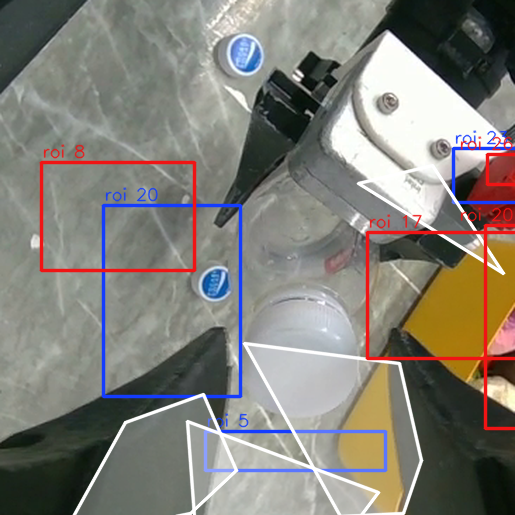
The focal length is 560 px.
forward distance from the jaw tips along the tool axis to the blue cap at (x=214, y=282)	7.5 in
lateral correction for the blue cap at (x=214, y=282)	Left
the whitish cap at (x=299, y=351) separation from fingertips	0.1 in
